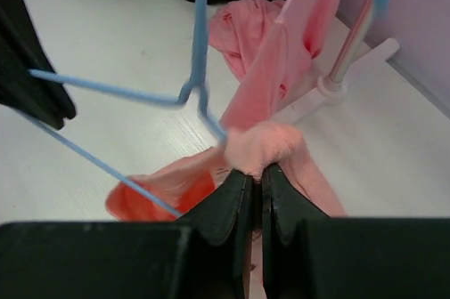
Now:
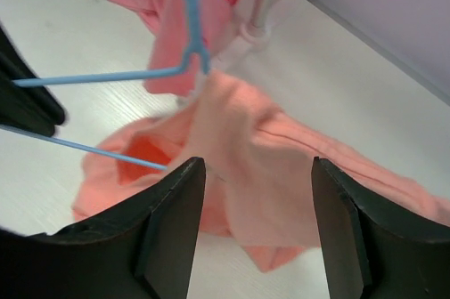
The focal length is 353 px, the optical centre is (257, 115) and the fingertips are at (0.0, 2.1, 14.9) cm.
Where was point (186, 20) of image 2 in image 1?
[276, 69]
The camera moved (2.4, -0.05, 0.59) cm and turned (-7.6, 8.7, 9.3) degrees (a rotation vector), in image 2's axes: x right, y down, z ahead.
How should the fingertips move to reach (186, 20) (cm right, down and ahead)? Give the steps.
Match in image 1: (276, 69)
Lens distortion: small
With the camera's turn undone = (276, 69) rotated by (7.6, -8.7, -9.3) degrees = (210, 22)
Shift in x = 210 − 186 = 24 px
Pixels from centre = 210 − 257 = -47 px
Depth = (focal length × move right − pixels from centre × move ahead) / shift = (353 × 2.4 − (-47) × 0.59) / 24 = (847.2 − (-27.73)) / 24 = 874.93 / 24 = 36.5 cm
Right of the camera = (x − centre x) × depth / focal length = (186 − 257) × 36.5 / 353 = -7.3 cm
Down from the camera = (y − centre y) × depth / focal length = (20 − 115) × 36.5 / 353 = -9.8 cm
Offset = (right, down, depth) − fingertips = (-7.3, -9.8, 36.5) − (0.0, 2.1, 14.9) = (-7.3, -11.9, 21.6) cm
If I closed now, would that point be between the fingertips? no
